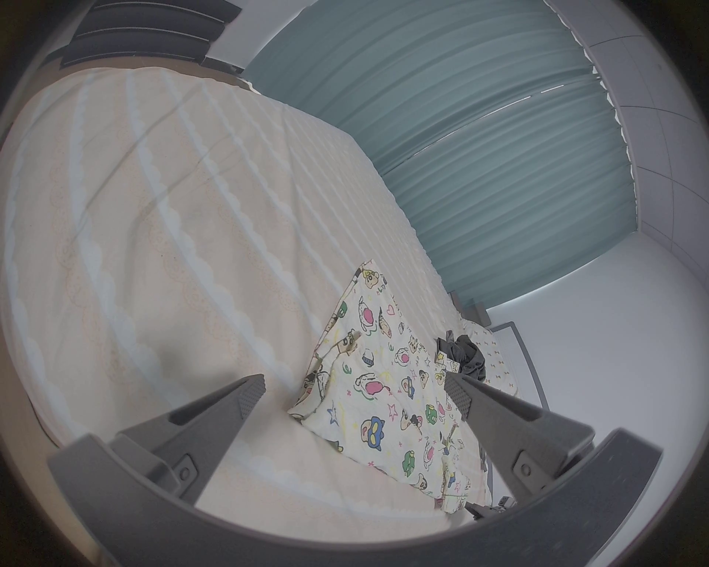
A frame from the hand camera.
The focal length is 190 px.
(1) Is pixel (361, 441) less than 10 inches away from where the picture was taken?
A: No
B: Yes
Solution: B
(2) From this vantage point, how far off is pixel (528, 290)?
A: 40.0 inches
B: 59.9 inches
Solution: B
(3) camera to pixel (213, 388) distance pls
A: 7.6 inches
B: 4.3 inches
Solution: B
(4) depth from camera for pixel (399, 133)
A: 95.3 inches
B: 10.4 inches
C: 45.6 inches
D: 21.8 inches
Solution: C
(5) In this picture, how far from the camera is pixel (420, 284)?
A: 18.7 inches
B: 29.8 inches
C: 11.7 inches
D: 47.7 inches
Solution: B
(6) Work out how far pixel (463, 209) is from the camera's viewpoint.
A: 35.0 inches
B: 78.8 inches
C: 118.2 inches
D: 52.5 inches
Solution: D
(7) What's the camera depth reading for pixel (212, 315)?
A: 5.1 inches
B: 20.8 inches
C: 10.3 inches
D: 2.6 inches
Solution: A
